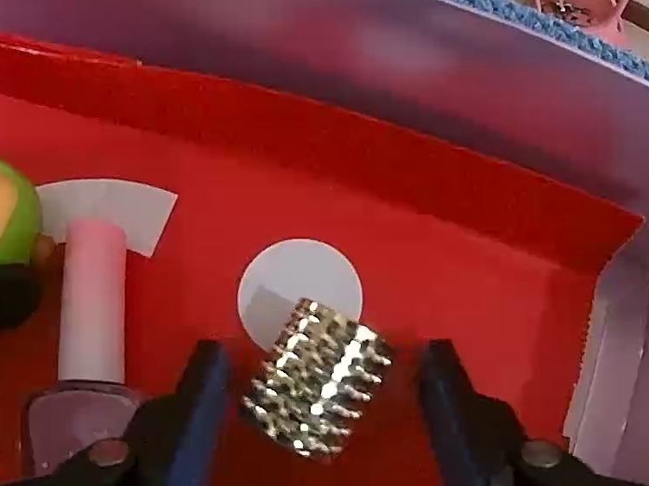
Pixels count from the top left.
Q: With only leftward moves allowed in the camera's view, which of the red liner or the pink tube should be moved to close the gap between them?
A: The red liner.
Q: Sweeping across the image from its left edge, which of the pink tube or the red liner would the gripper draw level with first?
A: The pink tube.
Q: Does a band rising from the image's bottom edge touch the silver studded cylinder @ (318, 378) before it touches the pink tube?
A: Yes.
